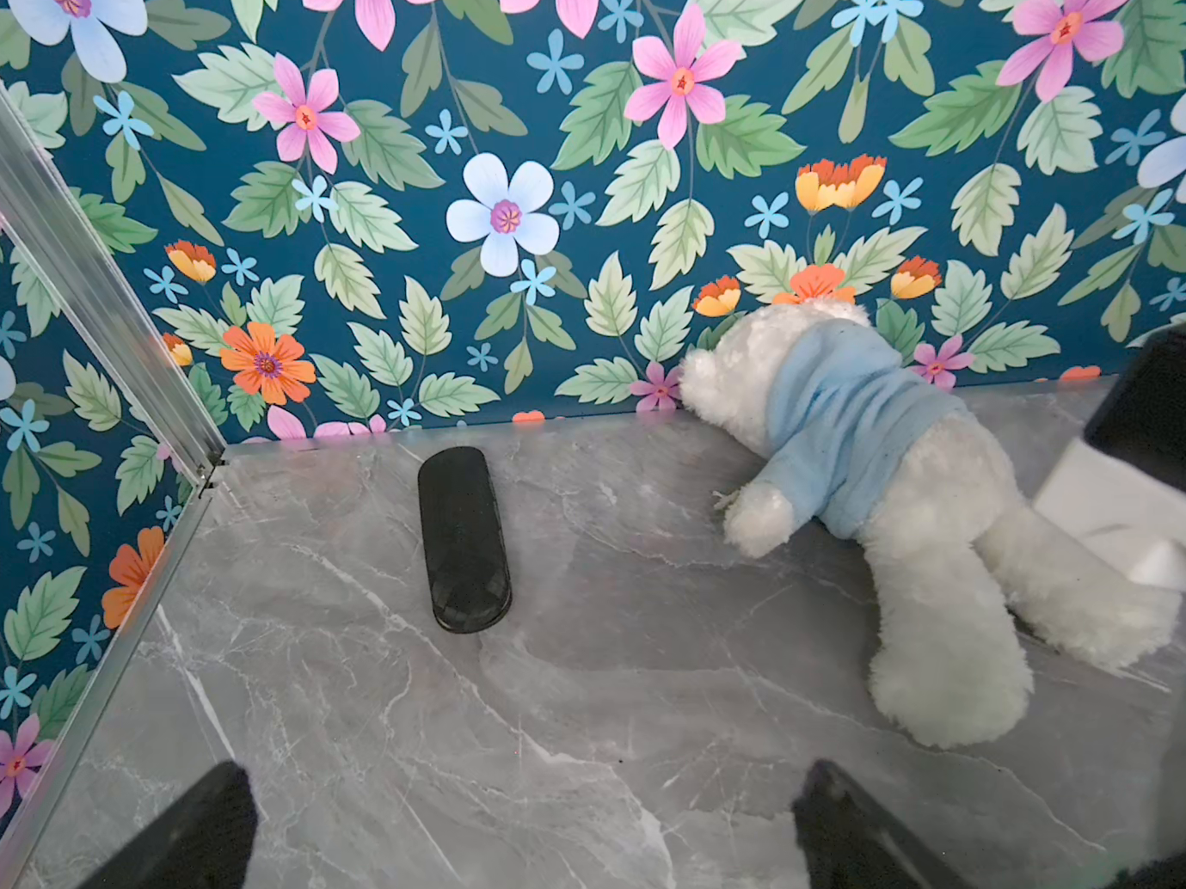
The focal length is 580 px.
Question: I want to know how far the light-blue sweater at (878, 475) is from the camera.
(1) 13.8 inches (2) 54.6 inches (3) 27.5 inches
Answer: 1

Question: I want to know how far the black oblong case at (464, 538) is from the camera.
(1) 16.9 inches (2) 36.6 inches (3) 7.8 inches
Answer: 1

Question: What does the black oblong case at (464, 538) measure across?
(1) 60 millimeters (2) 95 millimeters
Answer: 1

